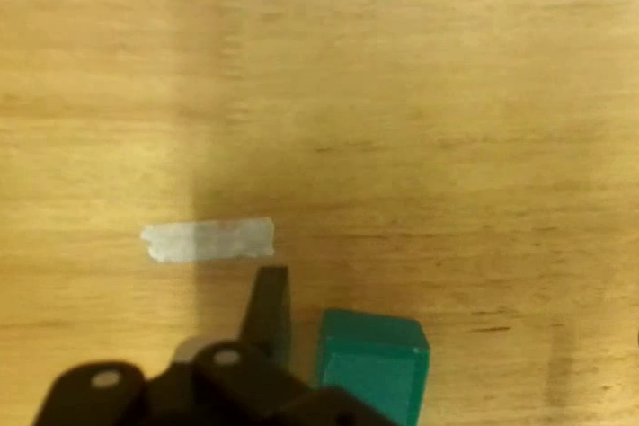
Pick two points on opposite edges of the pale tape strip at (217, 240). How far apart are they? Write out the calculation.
Actual span ≈ 4.1 cm
Opposite edges: (145, 244), (273, 237)
Apparent span = √((273 − 145)² + (244 − 237)²) = 128 px
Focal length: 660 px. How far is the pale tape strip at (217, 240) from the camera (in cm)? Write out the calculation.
Distance from the camera = focal length × actual span ÷ apparent span = 660 × 4.1 ÷ 128 = 21.1 cm
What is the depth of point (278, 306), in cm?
13.4
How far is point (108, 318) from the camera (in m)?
0.21
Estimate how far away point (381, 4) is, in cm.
19.3
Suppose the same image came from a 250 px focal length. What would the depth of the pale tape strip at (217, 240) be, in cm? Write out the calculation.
Distance from the camera = focal length × actual span ÷ apparent span = 250 × 4.1 ÷ 128 = 8.0 cm
